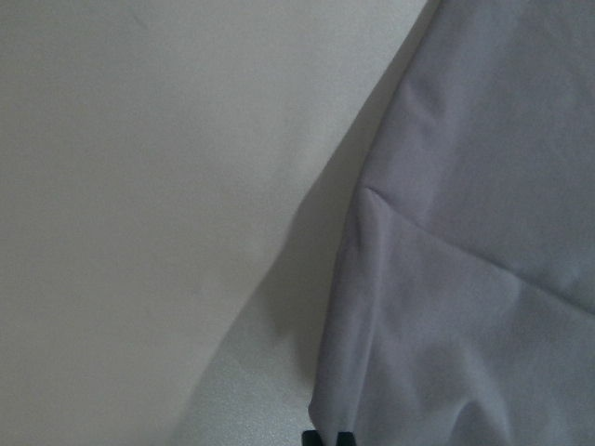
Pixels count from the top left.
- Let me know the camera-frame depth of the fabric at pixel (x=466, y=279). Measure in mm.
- About 198 mm from the camera.
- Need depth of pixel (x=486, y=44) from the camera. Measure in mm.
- Maybe 204 mm.
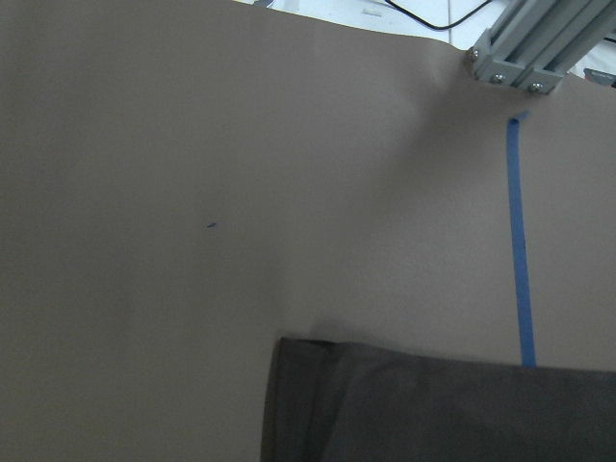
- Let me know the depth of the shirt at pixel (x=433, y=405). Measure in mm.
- About 266 mm from the camera.
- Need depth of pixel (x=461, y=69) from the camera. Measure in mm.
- Maybe 359 mm.
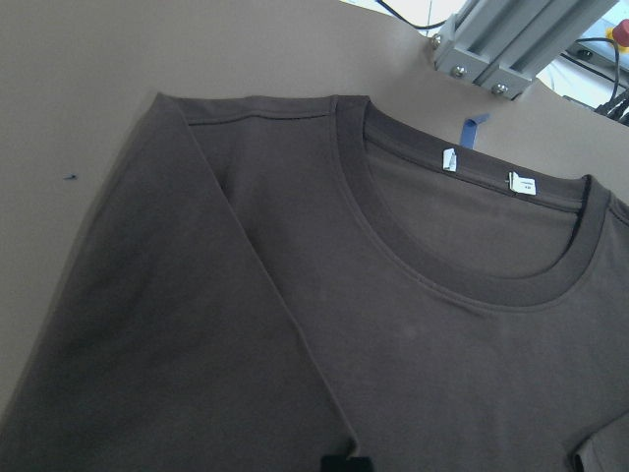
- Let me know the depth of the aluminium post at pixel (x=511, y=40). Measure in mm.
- About 282 mm from the camera.
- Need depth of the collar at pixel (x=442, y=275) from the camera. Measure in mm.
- Maybe 265 mm.
